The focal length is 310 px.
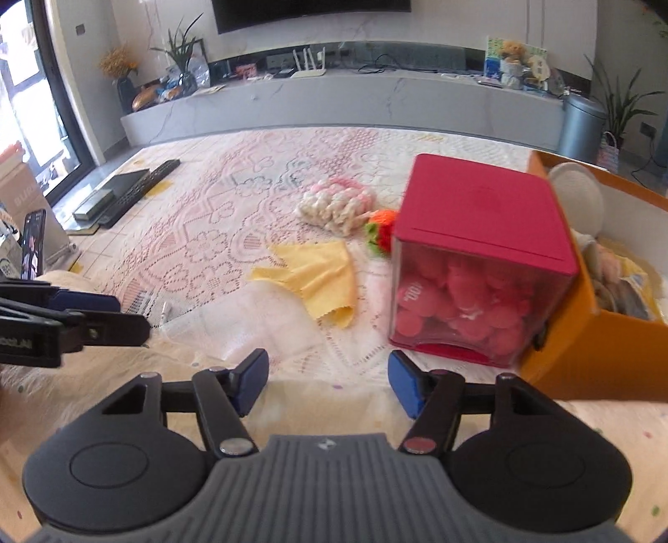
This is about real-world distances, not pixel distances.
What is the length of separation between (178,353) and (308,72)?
5.999 ft

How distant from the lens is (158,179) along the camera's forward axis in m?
0.538

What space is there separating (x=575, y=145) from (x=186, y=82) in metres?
2.464

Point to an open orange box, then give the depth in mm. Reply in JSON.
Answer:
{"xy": [585, 334], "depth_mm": 132}

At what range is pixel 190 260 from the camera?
360 millimetres

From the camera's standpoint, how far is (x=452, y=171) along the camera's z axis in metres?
0.215

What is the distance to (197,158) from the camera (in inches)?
22.89

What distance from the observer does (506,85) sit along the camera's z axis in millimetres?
1271

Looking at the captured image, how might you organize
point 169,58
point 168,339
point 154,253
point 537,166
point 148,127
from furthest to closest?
point 148,127
point 169,58
point 154,253
point 168,339
point 537,166

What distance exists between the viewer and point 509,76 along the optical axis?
123.5 centimetres

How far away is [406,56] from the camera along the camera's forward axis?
1.464m

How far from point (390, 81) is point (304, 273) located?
5.163 feet

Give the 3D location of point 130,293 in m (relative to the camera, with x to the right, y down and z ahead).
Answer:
(-0.248, 0.012, 0.333)

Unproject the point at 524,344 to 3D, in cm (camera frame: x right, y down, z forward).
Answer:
(14.7, 4.6, 20.1)

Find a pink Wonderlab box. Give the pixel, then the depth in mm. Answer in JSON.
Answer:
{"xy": [480, 267], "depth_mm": 168}

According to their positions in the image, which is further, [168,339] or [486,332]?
[168,339]

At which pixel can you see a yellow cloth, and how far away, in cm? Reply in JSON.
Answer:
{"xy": [315, 280], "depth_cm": 29.6}

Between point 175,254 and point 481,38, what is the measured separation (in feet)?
6.284

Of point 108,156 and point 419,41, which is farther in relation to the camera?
point 108,156

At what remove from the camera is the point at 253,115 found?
5.756 feet
